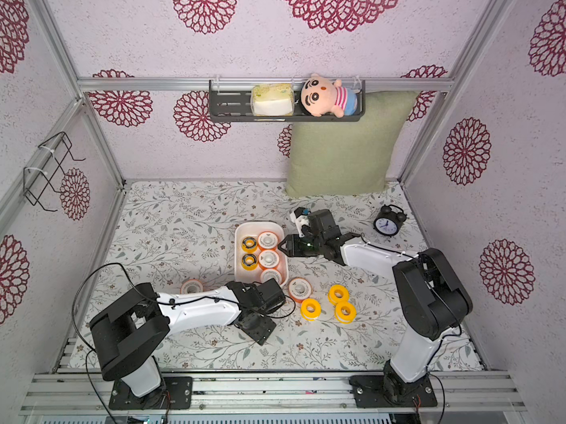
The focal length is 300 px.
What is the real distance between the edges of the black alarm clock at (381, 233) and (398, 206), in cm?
11.0
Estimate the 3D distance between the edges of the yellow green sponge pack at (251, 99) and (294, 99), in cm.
13.3
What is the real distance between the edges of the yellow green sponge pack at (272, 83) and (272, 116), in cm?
10.2
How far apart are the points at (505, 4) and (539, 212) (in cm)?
54.3
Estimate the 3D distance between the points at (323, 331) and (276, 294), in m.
0.274
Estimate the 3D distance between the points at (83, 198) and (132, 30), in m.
0.555
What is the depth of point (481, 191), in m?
0.884
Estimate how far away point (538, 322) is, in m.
0.704
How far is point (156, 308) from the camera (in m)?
0.475
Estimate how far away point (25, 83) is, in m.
0.751
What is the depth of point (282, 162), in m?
1.226
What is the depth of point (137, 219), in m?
1.119
